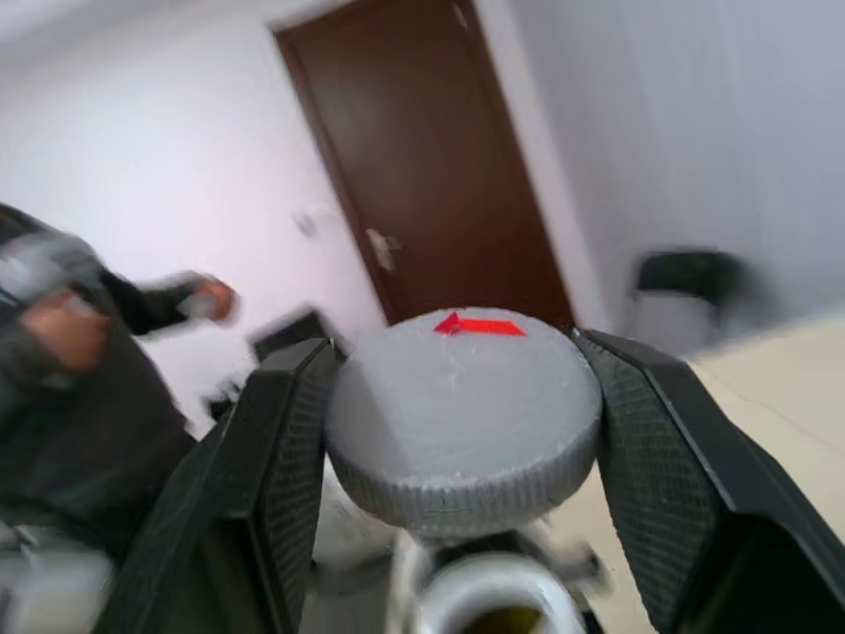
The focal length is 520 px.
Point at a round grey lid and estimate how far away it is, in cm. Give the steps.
Location: (464, 408)
Opposite edges: (325, 425), (600, 418)
Size in pixels = sqrt((600 - 325)**2 + (425 - 418)**2) = 275 px
Physical size ~ 4.6 cm
Depth = focal length * physical size / size in pixels = 520 * 4.6 / 275 = 8.7 cm
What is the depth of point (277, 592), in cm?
6.4
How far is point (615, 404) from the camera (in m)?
0.085
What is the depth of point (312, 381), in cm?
8.6
